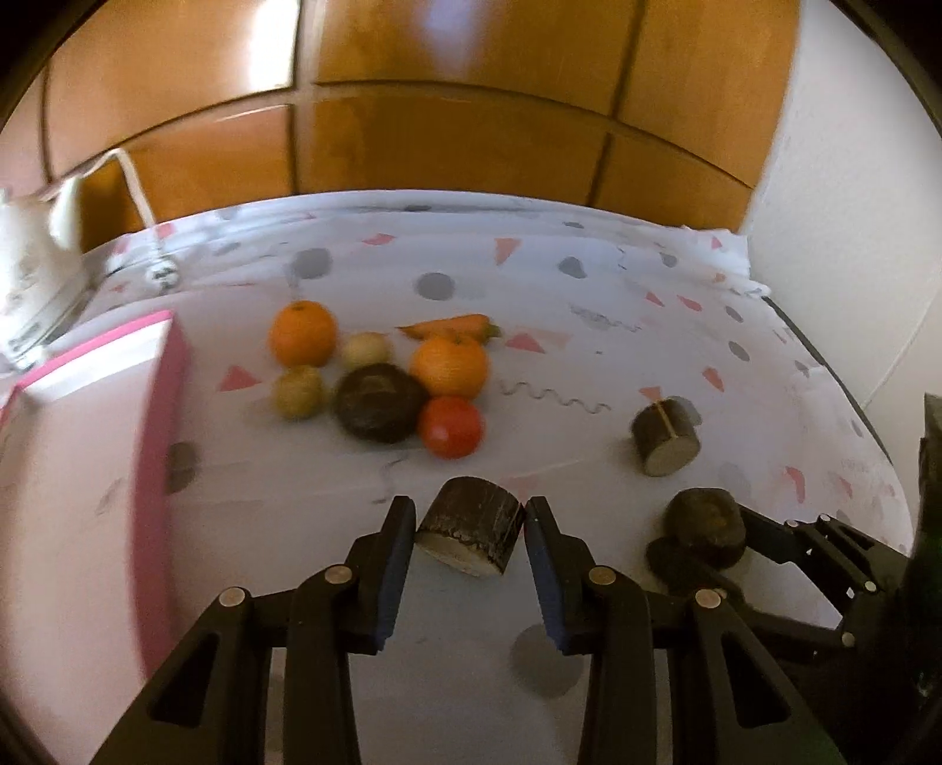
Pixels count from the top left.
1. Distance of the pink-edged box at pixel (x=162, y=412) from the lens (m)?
It's roughly 0.134 meters from the lens.
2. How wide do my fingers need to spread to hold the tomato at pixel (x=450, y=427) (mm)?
About 29 millimeters, judging by the image.
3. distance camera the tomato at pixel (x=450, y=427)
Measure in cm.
I'd say 15.6 centimeters.
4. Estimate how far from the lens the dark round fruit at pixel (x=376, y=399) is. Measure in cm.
15.8 centimeters.
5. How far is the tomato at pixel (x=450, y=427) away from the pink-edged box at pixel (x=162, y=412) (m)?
My estimate is 0.148 meters.
